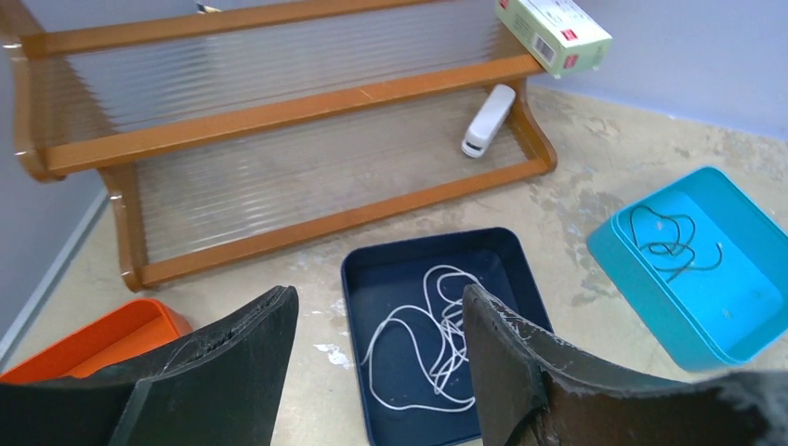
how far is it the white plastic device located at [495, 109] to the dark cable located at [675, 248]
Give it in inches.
11.1 in.
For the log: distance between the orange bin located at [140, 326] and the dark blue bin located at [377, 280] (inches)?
9.1 in.
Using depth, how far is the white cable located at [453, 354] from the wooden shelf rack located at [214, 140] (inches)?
11.5 in.
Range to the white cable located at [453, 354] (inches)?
15.8 in.
